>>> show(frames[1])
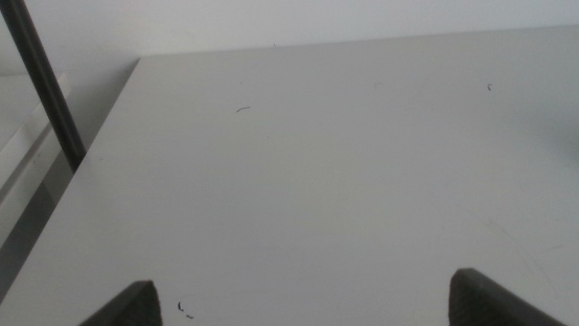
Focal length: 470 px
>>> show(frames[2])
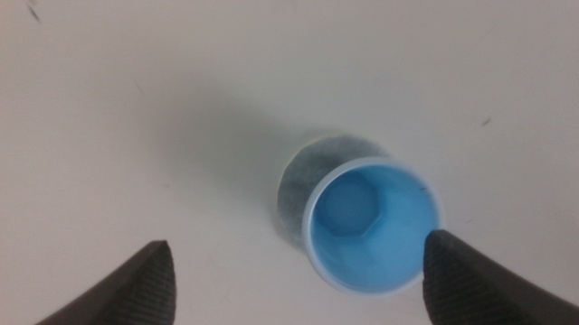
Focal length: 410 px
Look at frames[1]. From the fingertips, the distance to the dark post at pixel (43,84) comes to 38.8 cm.
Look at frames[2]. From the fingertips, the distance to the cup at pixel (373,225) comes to 15.6 cm.
